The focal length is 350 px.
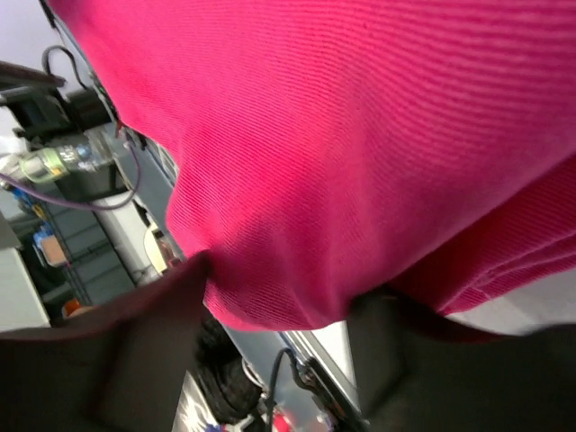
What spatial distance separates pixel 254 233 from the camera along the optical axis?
12.9 cm

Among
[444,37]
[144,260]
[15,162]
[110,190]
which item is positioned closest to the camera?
[444,37]

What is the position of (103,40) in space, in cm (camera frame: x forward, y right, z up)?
(20.7, -11.0, 10.7)

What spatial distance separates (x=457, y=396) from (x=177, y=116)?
165 millimetres

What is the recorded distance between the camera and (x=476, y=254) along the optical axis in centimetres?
9.0

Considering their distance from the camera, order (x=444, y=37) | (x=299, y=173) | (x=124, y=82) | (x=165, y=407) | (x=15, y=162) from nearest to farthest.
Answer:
(x=444, y=37) → (x=165, y=407) → (x=299, y=173) → (x=124, y=82) → (x=15, y=162)

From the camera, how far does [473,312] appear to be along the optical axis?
14.3 centimetres

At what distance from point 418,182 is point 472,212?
0.01m

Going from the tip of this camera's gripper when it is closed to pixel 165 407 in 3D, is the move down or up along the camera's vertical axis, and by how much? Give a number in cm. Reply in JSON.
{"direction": "down", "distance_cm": 3.3}

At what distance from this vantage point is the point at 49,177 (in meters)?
0.96

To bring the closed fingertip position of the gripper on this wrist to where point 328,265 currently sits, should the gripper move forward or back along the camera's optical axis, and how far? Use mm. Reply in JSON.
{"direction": "back", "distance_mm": 35}

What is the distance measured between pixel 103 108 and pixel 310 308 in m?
0.57

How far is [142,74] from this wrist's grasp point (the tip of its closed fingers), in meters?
0.13

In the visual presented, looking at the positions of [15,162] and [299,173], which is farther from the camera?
[15,162]

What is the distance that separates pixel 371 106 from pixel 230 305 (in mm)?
96

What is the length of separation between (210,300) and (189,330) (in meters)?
0.04

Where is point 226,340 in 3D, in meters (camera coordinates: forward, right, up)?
(1.082, -0.191, -0.367)

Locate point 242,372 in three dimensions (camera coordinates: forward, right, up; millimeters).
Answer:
(1049, -137, -451)

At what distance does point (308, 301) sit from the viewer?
12.4cm

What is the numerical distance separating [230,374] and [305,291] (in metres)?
1.03

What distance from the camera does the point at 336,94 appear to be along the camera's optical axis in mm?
95

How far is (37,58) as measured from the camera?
0.76m

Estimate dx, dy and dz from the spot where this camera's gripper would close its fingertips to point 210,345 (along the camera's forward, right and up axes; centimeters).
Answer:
(92.5, -23.3, -36.2)

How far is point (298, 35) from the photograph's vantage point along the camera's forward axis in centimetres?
10.1

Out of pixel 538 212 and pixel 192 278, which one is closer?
pixel 538 212

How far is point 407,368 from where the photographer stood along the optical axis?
65mm

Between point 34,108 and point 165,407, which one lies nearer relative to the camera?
point 165,407
